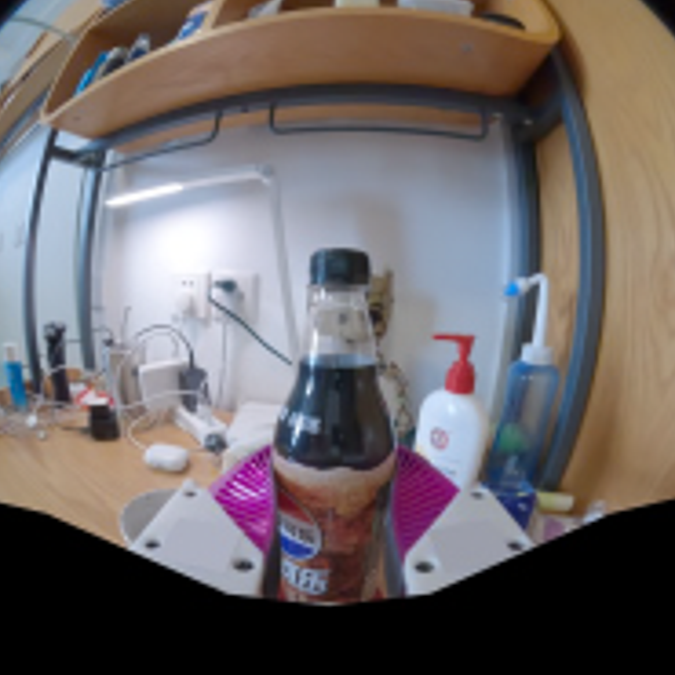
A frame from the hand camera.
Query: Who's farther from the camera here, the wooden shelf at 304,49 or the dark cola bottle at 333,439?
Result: wooden shelf
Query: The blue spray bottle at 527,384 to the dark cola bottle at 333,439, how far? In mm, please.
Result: 313
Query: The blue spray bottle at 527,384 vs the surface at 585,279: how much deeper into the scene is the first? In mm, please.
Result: 52
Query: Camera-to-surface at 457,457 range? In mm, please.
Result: 269
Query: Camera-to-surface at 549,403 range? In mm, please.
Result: 324
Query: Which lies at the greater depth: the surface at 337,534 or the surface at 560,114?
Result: surface at 560,114
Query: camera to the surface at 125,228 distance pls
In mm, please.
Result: 543
